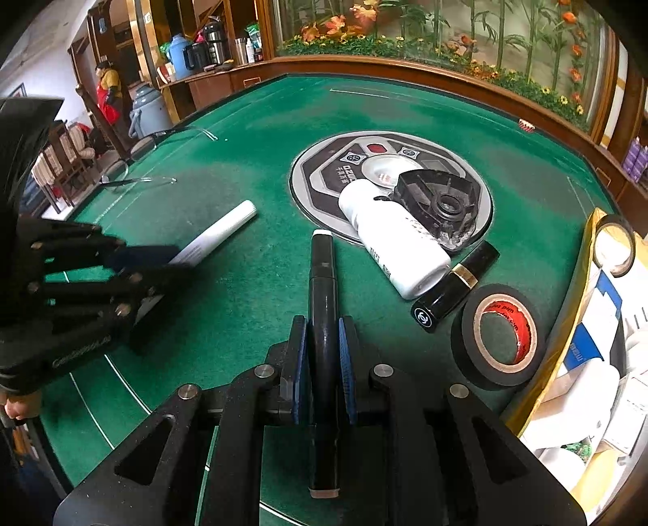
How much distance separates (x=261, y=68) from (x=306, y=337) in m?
1.598

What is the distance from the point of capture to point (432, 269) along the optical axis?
11.7 centimetres

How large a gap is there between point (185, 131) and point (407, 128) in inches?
14.48

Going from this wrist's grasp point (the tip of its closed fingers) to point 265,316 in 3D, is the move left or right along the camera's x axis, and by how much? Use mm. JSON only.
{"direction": "left", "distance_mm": 34}

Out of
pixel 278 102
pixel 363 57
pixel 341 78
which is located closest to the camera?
pixel 278 102

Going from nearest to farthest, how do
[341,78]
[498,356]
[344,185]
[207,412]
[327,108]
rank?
[207,412] < [498,356] < [344,185] < [327,108] < [341,78]

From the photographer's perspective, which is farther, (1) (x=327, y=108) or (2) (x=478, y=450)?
(1) (x=327, y=108)

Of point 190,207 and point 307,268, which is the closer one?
point 307,268

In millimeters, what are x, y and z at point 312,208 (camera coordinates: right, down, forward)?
(-7, -44, 194)

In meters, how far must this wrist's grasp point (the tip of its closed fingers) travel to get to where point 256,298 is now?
0.048

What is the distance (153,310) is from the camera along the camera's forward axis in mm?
147

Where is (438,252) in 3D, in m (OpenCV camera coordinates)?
(0.060, -0.006, 0.119)

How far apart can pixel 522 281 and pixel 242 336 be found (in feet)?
0.649

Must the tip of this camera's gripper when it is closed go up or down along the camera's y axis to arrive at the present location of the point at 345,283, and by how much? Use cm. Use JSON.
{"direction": "up", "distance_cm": 2.5}

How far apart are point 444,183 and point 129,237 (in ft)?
0.949

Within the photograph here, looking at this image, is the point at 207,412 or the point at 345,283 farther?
the point at 345,283

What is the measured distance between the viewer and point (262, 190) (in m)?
0.215

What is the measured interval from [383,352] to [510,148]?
0.370 m

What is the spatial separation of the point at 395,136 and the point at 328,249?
206 mm

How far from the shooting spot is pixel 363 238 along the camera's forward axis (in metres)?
0.152

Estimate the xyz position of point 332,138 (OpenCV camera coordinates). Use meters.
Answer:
(0.013, -0.148, 0.268)

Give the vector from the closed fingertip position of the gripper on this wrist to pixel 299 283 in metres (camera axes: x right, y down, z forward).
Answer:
(-0.015, -0.025, 0.026)

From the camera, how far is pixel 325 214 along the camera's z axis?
7.43 inches

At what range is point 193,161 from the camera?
0.886ft

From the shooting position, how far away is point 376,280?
152 millimetres

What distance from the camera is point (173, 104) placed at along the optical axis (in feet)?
4.910

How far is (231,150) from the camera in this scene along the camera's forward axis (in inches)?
10.72
